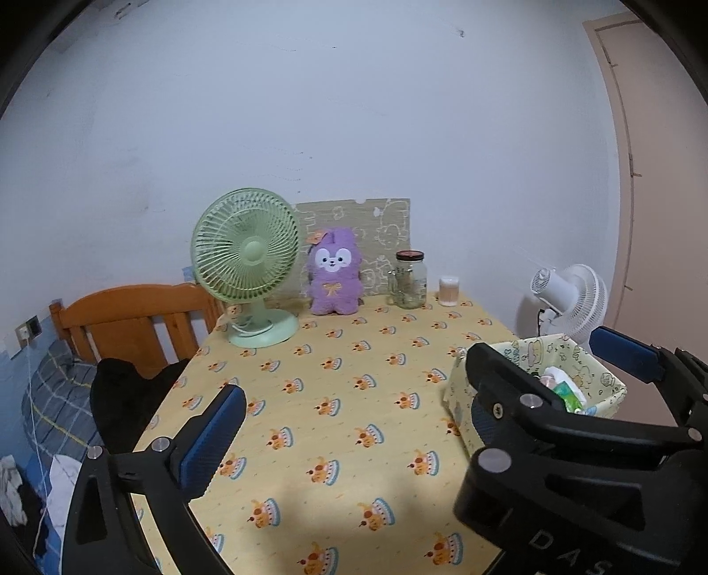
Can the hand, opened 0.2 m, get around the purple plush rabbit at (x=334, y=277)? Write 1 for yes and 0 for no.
1

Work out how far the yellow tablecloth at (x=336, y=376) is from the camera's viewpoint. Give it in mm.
449

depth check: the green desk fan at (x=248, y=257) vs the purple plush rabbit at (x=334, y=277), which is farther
purple plush rabbit

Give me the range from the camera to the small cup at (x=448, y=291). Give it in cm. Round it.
68

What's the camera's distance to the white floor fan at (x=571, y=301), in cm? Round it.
66

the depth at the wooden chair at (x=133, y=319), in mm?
691

